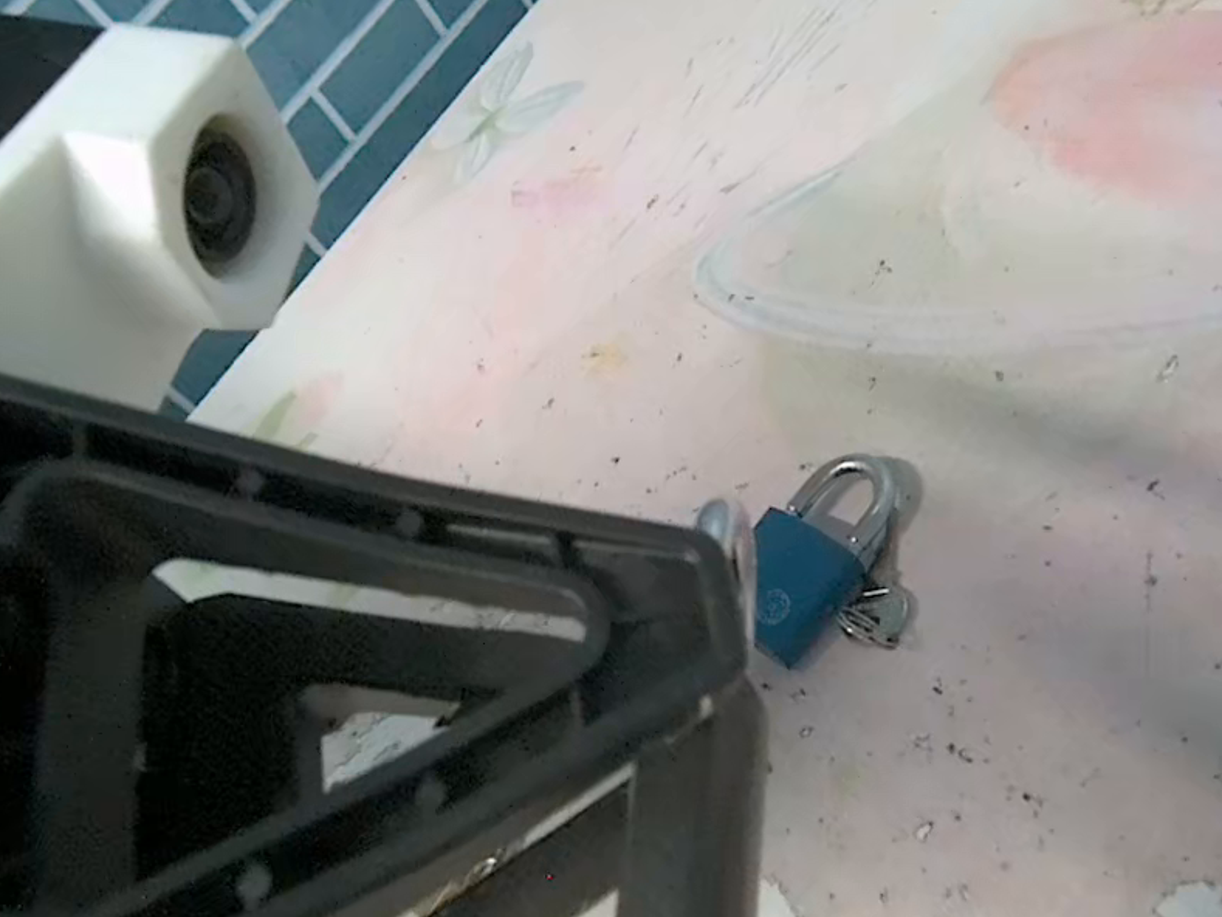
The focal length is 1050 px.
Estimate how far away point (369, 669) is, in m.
0.141
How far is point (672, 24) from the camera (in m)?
0.545
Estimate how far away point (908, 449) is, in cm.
31.4
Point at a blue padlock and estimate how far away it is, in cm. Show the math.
Position in the image: (810, 549)
Opposite edges: (770, 508), (861, 586)
Apparent size = √((861 − 770)² + (586 − 508)²) = 120 px
Physical size ≈ 3.6 cm
Depth = focal length × physical size / apparent size = 1050 × 3.6 / 120 = 31.5 cm
